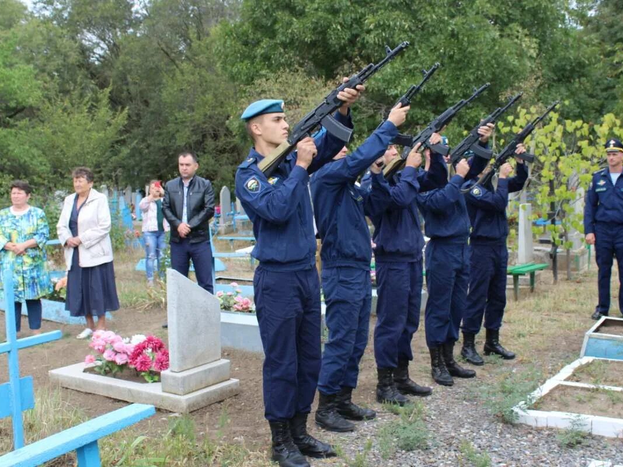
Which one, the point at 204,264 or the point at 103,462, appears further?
the point at 204,264

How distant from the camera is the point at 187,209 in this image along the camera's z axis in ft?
25.3

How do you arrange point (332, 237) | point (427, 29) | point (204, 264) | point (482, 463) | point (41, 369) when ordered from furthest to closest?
point (427, 29), point (204, 264), point (41, 369), point (332, 237), point (482, 463)

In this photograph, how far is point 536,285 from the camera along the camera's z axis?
10.6 metres

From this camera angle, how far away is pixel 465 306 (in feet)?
19.7

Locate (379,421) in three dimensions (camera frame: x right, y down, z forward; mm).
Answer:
(475, 1315, 4751)

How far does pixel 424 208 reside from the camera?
222 inches

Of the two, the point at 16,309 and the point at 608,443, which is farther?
the point at 16,309

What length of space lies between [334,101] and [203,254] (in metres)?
3.90

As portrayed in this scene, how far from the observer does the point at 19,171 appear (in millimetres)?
20517

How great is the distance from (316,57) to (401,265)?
48.3 ft

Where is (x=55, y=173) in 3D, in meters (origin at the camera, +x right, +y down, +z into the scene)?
(-7.98, -1.88, 21.29)

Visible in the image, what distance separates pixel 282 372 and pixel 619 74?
2202 cm

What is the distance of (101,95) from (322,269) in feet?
71.4

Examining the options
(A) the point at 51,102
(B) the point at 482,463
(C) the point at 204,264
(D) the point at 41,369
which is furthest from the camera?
(A) the point at 51,102

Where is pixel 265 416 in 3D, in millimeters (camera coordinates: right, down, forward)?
(-275, 1093, 4060)

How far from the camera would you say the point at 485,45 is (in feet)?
53.2

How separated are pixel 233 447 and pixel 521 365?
3.09 metres

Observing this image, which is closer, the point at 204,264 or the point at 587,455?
the point at 587,455

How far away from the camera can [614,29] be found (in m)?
23.9

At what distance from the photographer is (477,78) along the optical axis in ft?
54.5

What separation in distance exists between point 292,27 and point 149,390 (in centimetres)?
1405

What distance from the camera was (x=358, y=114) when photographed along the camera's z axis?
17.9 meters
